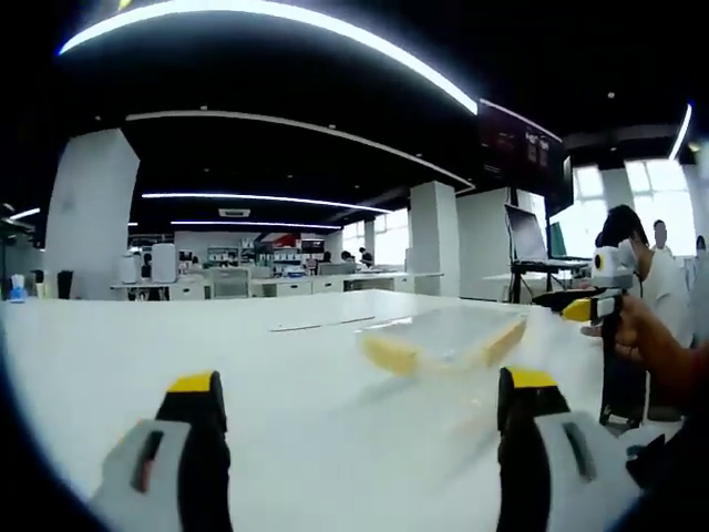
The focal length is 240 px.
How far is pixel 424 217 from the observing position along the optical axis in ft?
15.042

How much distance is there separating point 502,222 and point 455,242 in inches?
44.95

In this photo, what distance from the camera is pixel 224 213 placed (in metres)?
5.184

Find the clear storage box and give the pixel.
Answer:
(443, 340)

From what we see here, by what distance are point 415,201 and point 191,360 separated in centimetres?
497.3

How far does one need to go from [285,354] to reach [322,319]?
0.847 ft

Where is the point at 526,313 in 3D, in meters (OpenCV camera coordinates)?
(0.483, 0.140, 0.544)

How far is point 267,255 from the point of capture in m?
5.477

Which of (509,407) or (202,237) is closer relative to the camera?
(509,407)

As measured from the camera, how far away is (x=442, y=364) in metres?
0.154

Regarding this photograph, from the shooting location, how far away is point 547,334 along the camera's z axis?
34.7 cm

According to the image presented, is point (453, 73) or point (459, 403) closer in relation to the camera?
point (459, 403)

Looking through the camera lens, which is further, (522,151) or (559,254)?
(559,254)

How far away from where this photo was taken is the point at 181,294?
5.951 feet

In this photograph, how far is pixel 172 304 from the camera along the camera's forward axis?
746mm

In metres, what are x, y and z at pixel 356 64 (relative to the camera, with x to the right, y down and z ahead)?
(-0.045, -2.016, 1.713)

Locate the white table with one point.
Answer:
(165, 344)

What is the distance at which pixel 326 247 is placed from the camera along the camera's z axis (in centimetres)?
603.1

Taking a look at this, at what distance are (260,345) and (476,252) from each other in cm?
511.6
